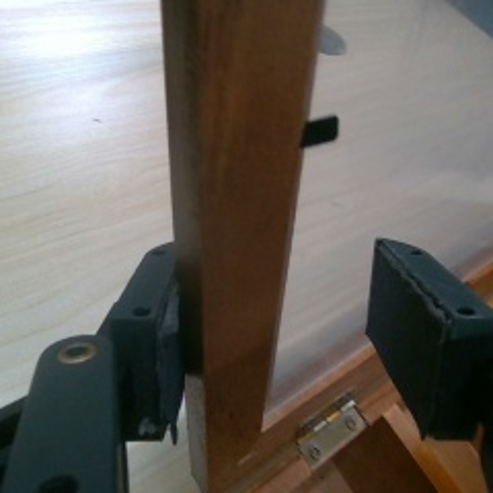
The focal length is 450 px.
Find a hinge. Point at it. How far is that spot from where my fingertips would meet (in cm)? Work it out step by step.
Where the fingertips would meet: pixel (276, 276), depth: about 11.4 cm
Hinge: pixel (329, 426), depth: about 12.4 cm
Forward = object depth - fingertip depth = 12.4 - 11.4 = 1.0 cm
Right of the fingertips: about 1.6 cm
Down from the fingertips: about 4.2 cm
Total distance = sqrt(forward^2 + right^2 + down^2) = sqrt(1.0^2 + 1.6^2 + 4.2^2) = 4.6 cm
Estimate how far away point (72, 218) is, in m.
0.214
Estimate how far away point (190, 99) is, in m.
0.058
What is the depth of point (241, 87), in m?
0.059
